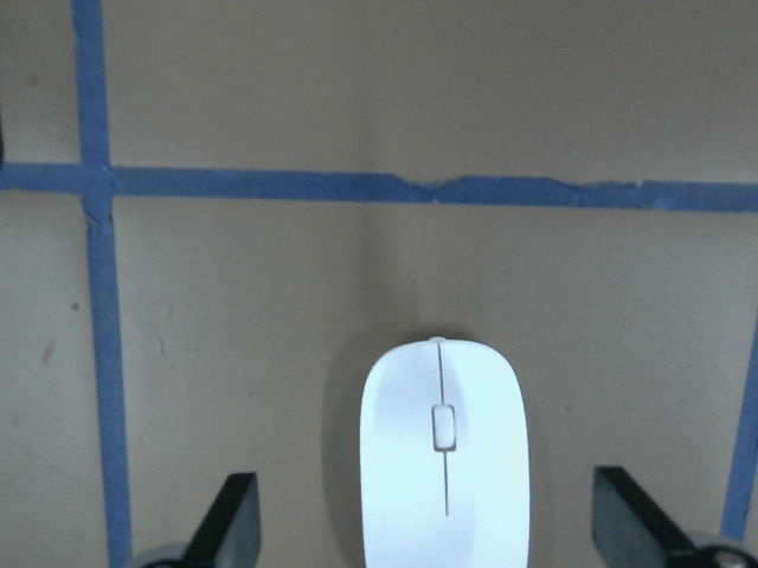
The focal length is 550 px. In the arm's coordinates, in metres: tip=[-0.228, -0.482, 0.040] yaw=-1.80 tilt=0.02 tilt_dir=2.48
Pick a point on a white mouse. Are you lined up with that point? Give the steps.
White mouse: at (443, 420)
Going straight down, the gripper lands at: (417, 446)
Error right in the picture ≈ 0.008 m
Error up in the picture ≈ 0.008 m
Picture right, in the arm's axes = (cos(yaw), sin(yaw)) = (cos(-1.80), sin(-1.80)) = (-0.227, -0.974)
Picture up, in the arm's axes = (-sin(yaw), cos(yaw)) = (0.974, -0.227)
Move = error right × picture right + error up × picture up = 0.008 × (-0.227, -0.974) + 0.008 × (0.974, -0.227) = (0.006, -0.010) m
Goal = tip + move = (-0.228, -0.482) + (0.006, -0.010) = (-0.222, -0.492) m
Length of the move = √(0.006² + (-0.010)²) = 0.012 m
Lined up (within 0.02 m)? 0.012 < 0.02, so yes
